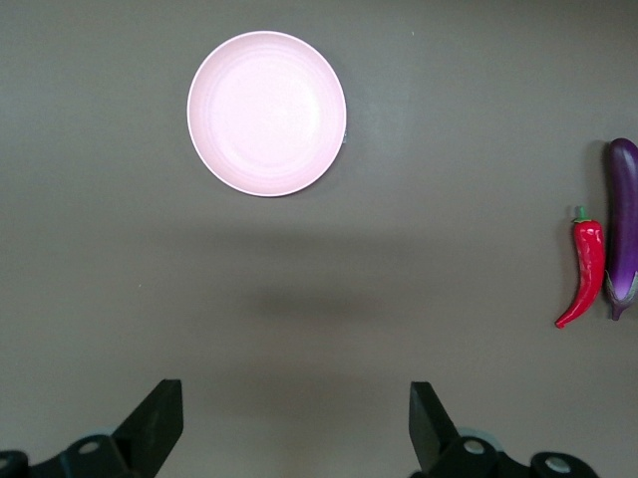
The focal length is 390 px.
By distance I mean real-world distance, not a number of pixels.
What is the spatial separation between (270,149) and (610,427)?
640 millimetres

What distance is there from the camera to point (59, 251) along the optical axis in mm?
537

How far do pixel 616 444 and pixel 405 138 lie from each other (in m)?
0.555

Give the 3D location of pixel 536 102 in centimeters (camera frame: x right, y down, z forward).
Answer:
(27.8, -18.3, 49.7)

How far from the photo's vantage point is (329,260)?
1.757 ft

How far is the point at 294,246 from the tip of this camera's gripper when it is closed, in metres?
0.373

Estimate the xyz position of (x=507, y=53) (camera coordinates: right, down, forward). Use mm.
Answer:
(236, -241, 486)

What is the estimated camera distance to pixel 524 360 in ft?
1.834

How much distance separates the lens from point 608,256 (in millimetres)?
533

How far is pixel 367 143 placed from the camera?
507mm

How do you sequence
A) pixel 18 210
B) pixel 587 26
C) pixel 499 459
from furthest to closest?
pixel 18 210 → pixel 587 26 → pixel 499 459

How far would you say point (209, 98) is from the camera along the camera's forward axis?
488 millimetres

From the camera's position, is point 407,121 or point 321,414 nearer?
point 407,121

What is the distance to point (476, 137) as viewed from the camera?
1.658ft

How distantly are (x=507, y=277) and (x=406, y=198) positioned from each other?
18.4 cm

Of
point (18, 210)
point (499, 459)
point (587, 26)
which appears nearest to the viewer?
point (499, 459)

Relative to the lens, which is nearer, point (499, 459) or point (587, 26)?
point (499, 459)

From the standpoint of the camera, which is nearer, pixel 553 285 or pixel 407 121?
pixel 407 121

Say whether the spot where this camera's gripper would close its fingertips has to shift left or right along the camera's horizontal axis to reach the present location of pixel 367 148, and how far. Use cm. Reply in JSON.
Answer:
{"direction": "right", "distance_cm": 7.0}

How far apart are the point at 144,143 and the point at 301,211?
22.7 centimetres

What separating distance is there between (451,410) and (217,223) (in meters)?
0.437

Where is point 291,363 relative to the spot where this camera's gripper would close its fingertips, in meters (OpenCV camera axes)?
(-0.034, 0.114, 0.399)

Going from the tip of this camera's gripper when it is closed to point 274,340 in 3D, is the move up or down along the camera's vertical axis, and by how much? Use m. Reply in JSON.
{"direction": "down", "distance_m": 0.077}

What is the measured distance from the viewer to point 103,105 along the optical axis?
50.0 centimetres

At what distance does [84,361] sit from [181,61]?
0.450 m

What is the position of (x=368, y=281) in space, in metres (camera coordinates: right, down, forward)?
(0.065, 0.053, 0.541)

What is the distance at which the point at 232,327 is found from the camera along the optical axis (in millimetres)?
554
